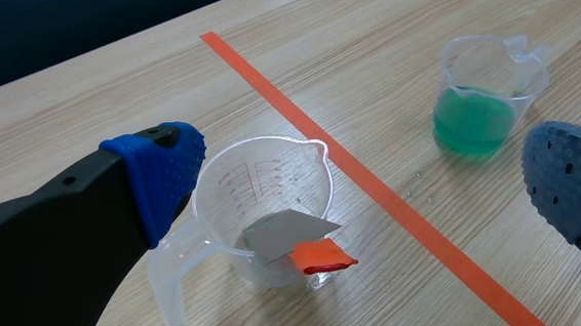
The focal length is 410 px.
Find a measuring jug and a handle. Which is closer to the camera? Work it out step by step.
Measuring jug: at (263, 176), depth ≈ 32.2 cm
Handle: at (188, 246), depth ≈ 25.1 cm
Depths: 25.1 < 32.2
Closer: handle
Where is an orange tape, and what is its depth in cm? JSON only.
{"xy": [477, 280], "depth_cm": 31.4}
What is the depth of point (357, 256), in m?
0.327
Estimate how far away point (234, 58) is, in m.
0.502
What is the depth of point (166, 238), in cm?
25.6
